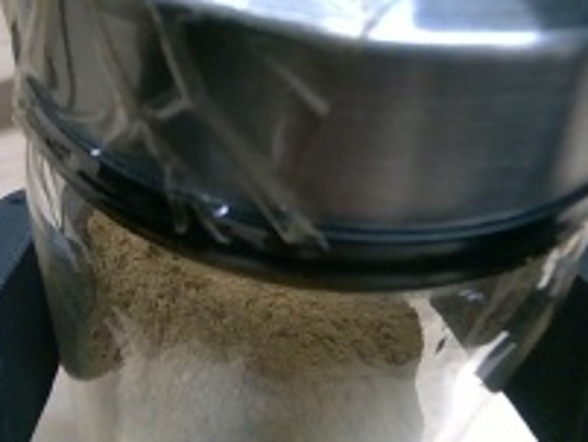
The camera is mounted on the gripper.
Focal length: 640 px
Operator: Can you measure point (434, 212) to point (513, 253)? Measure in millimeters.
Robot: 11 mm.
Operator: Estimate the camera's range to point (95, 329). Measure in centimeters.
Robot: 7.1 cm.
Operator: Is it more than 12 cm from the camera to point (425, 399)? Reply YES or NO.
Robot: NO.
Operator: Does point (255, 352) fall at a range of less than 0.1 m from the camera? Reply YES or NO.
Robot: YES.
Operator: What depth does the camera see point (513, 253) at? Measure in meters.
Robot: 0.063 m.
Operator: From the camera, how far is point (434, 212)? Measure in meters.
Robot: 0.056 m.
